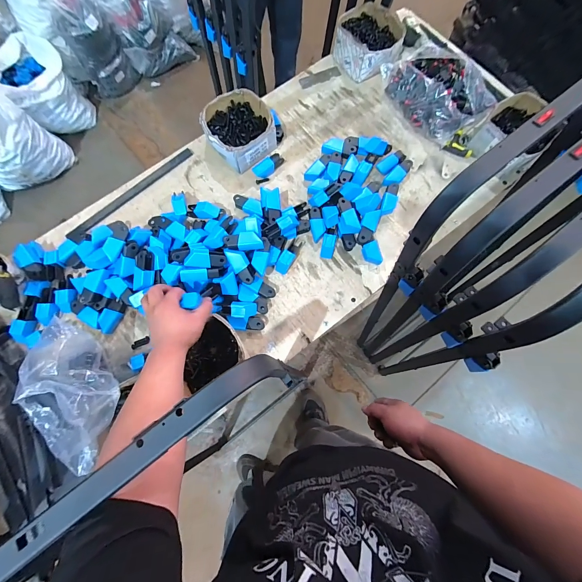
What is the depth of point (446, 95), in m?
0.73
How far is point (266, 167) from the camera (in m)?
0.71
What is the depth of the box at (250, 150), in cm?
74.2
